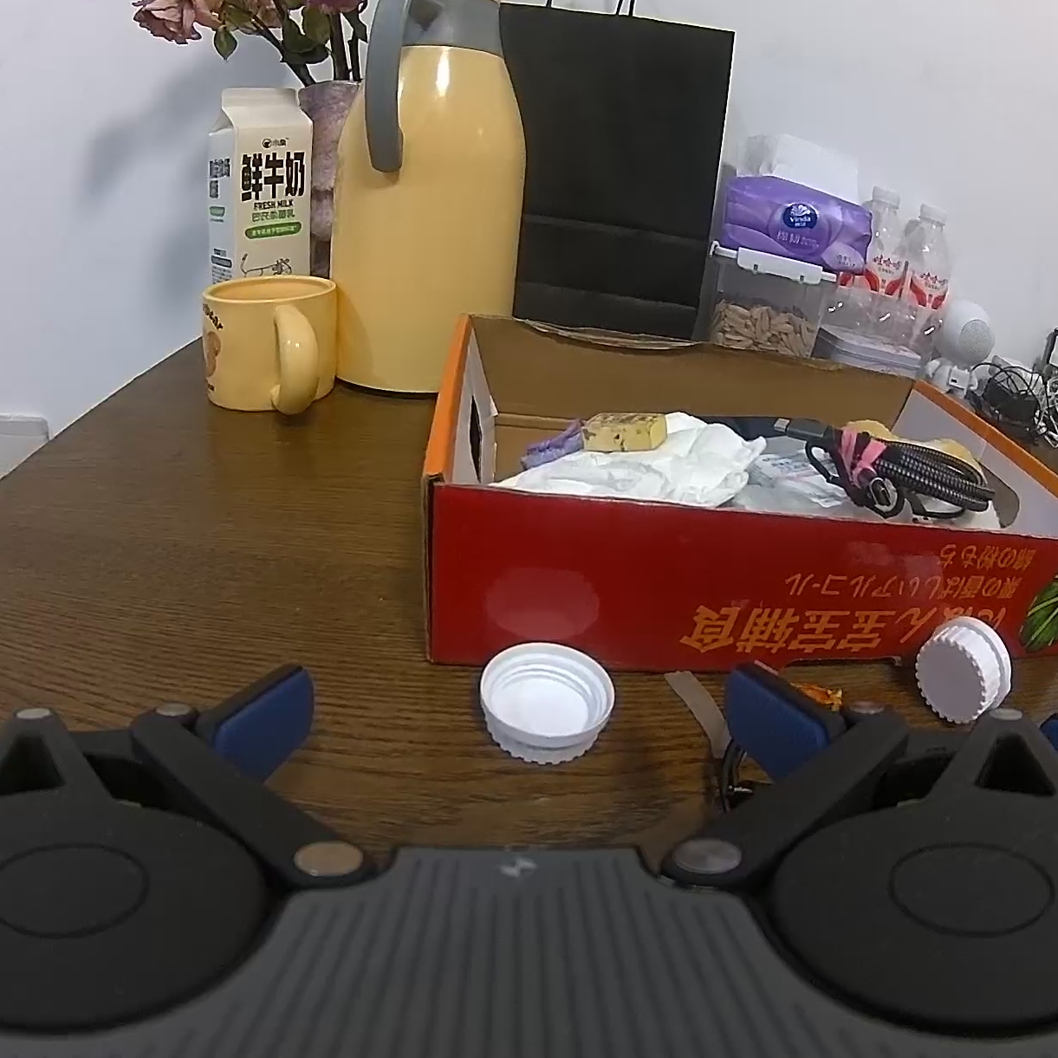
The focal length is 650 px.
In the camera image, which way should you move to go from the yellow thermos toward the yellow mug, left or right?
Answer:
left
For a person facing the camera, which one is on their left, the tissue pack or the yellow thermos?
Answer:
the tissue pack
If I stand where the camera is, which way do I move my hand to go from the white screw cap at (548, 704) to the tissue pack, left or right?
Answer:
right
Were the two exactly the same model, which would appear bigger in this gripper's view, the white screw cap at (548, 704) or the yellow mug?
Answer:
the white screw cap
Would turning the camera to the left make the milk carton at (262, 192) drift toward the edge of the frame?
Answer:
no
If the yellow mug stays put and the white screw cap at (548, 704) is nudged so they separate, which way is the white screw cap at (548, 704) nudged, left or right, as the camera sees it?
Answer:
right
